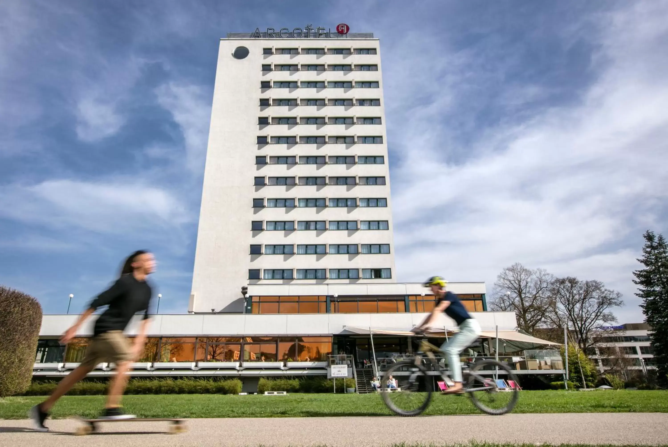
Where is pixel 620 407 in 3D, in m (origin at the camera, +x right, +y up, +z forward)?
(5.78, -3.69, 8.98)

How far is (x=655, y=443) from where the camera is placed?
15.2ft

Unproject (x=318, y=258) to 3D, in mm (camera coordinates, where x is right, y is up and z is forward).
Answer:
(-1533, -3554, 45469)

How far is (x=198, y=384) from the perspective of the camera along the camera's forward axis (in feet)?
85.1

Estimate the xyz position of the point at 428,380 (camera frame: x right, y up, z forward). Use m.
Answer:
(1.45, -2.40, 6.82)

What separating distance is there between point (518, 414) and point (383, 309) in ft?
102

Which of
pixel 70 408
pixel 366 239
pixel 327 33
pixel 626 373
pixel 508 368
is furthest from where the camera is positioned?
pixel 626 373

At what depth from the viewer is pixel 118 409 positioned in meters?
5.03

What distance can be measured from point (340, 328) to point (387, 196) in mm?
18227

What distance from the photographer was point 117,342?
489 centimetres

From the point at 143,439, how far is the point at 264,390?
2332cm

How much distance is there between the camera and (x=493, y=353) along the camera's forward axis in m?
31.8

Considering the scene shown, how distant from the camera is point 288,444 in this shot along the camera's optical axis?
15.0 ft

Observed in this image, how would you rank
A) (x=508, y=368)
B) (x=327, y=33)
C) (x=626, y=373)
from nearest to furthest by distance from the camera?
(x=508, y=368)
(x=327, y=33)
(x=626, y=373)

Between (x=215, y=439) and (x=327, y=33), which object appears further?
(x=327, y=33)

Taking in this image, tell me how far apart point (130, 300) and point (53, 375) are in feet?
108

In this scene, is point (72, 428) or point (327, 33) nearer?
point (72, 428)

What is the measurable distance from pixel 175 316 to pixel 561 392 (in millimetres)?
26819

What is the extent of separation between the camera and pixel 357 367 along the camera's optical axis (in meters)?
33.2

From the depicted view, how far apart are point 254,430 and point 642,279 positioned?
46.9m

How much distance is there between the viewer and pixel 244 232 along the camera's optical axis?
46125mm

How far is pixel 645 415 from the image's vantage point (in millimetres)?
7250

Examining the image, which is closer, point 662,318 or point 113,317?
point 113,317
